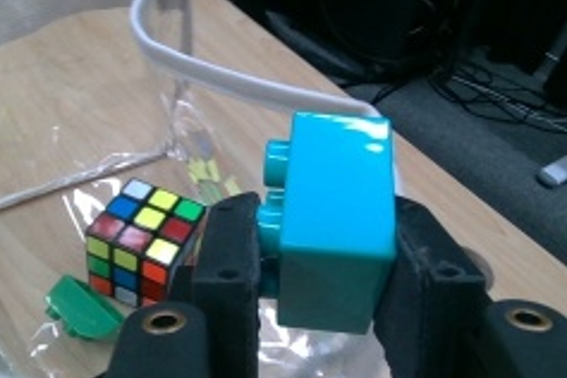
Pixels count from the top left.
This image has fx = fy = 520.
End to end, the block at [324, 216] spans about 4.7 cm.
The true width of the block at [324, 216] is 2.4 cm.
